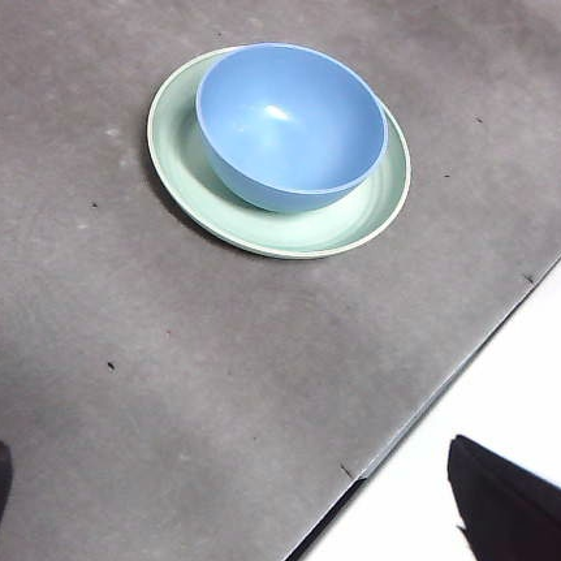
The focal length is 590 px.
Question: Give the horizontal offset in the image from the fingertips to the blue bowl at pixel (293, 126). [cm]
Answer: right: 4.8 cm

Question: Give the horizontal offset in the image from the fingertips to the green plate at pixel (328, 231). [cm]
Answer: right: 7.0 cm

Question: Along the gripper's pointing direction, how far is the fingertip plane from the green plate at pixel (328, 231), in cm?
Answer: about 32.5 cm

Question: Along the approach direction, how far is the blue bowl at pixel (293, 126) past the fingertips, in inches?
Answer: about 15.3 in

